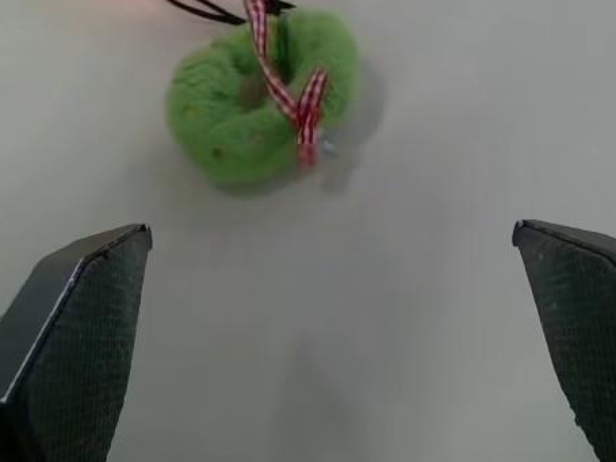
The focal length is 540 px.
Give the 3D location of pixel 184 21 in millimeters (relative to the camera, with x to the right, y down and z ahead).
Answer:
(-52, -90, 222)

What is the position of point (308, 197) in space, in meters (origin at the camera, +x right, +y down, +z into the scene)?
(0.000, -0.011, 0.180)

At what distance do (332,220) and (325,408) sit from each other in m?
0.060

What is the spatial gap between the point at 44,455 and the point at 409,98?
17.4 centimetres

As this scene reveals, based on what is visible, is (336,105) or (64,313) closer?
(64,313)

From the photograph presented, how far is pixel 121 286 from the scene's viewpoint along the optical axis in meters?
0.083

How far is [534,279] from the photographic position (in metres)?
0.098

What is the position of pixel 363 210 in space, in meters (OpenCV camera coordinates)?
(0.018, -0.007, 0.176)

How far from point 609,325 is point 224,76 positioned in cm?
14.7

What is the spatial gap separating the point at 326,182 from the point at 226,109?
0.138ft

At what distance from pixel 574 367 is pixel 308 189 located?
11.2 centimetres

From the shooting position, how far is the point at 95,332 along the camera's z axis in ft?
0.243

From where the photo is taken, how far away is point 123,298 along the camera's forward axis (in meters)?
0.084

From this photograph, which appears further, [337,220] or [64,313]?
[337,220]

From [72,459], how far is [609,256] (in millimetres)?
77

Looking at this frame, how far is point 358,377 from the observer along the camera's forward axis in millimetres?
147

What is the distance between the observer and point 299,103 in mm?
174

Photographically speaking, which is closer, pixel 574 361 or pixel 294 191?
pixel 574 361

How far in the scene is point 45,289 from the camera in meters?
0.069

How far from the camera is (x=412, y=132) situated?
0.635 ft

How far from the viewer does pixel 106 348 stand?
77mm

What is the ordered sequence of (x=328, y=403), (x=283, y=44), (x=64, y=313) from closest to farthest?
(x=64, y=313), (x=328, y=403), (x=283, y=44)

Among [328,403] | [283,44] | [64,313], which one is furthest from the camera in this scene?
[283,44]
